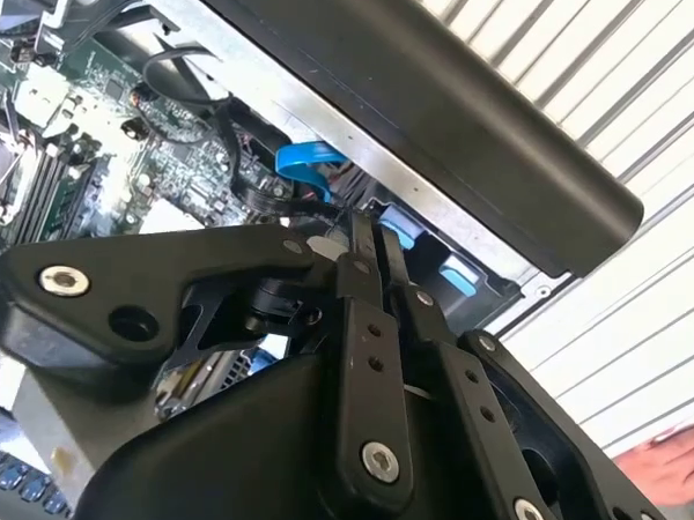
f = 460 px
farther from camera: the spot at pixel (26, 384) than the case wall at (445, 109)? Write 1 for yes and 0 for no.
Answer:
0
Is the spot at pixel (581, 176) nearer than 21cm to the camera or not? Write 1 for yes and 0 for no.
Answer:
1
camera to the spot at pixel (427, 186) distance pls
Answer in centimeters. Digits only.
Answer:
15.7
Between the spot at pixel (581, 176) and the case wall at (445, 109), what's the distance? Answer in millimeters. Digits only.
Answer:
51
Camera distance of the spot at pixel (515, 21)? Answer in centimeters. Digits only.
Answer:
26.6
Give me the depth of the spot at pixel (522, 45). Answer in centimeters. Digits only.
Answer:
27.2
